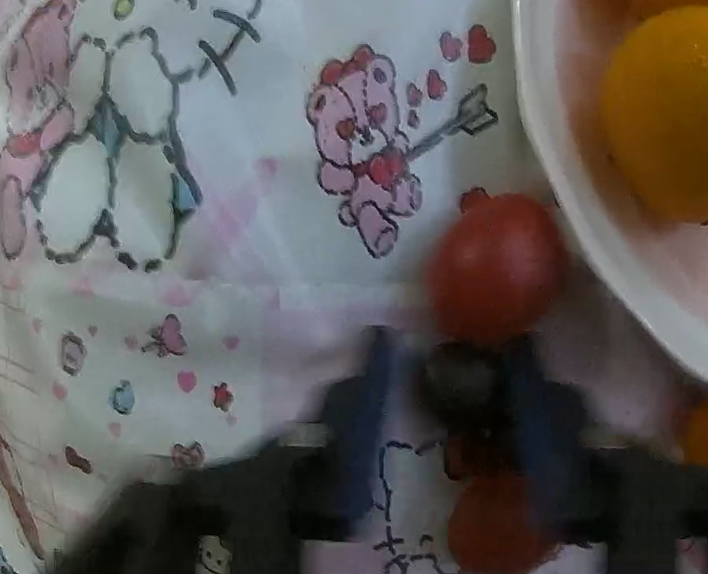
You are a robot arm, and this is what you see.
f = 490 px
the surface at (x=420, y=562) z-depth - 121 mm
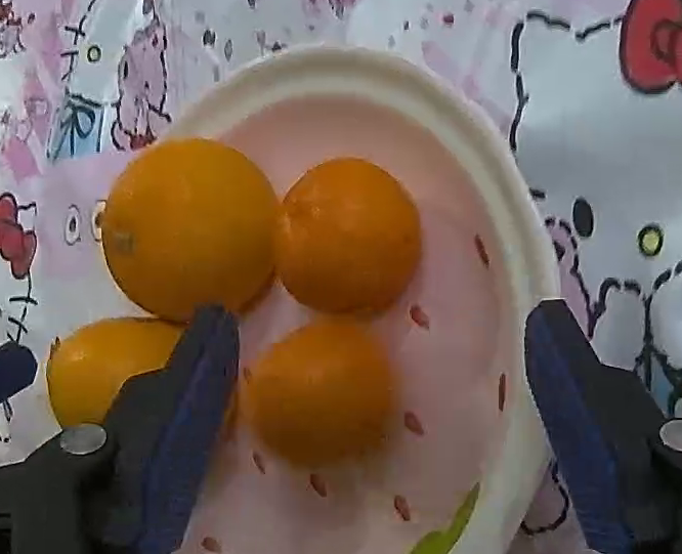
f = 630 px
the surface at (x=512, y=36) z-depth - 161 mm
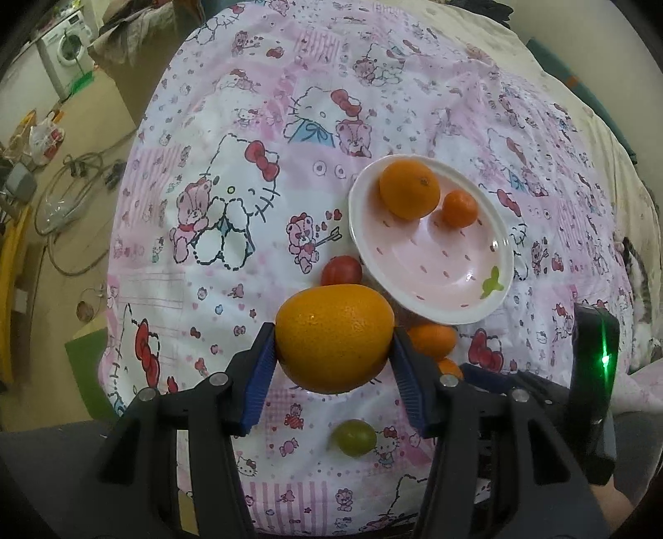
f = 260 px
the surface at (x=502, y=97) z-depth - 358 mm
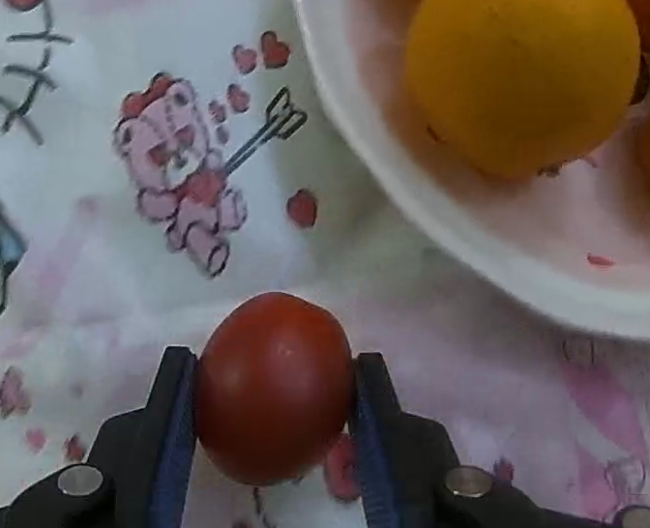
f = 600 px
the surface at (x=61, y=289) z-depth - 136 mm
